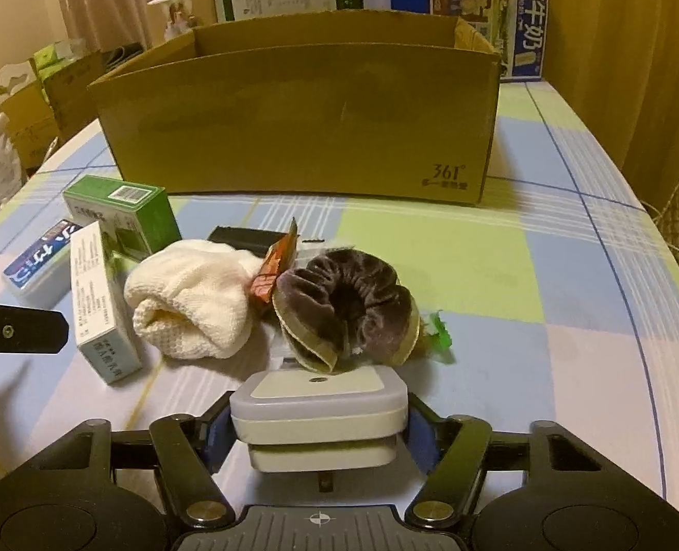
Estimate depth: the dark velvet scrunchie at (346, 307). 0.170 m.
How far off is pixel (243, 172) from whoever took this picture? 0.314 m.
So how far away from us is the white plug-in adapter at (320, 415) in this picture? 0.103 m.
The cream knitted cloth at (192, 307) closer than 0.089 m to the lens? No.
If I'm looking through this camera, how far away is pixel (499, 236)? 0.277 m.
